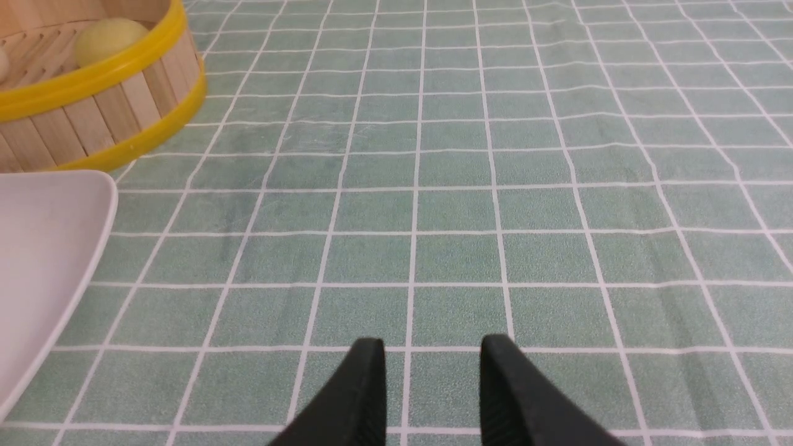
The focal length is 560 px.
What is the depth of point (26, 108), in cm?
33.3
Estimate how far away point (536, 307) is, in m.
0.27
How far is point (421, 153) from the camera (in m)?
0.38
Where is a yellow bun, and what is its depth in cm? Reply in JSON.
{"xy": [111, 34], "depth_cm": 39.5}
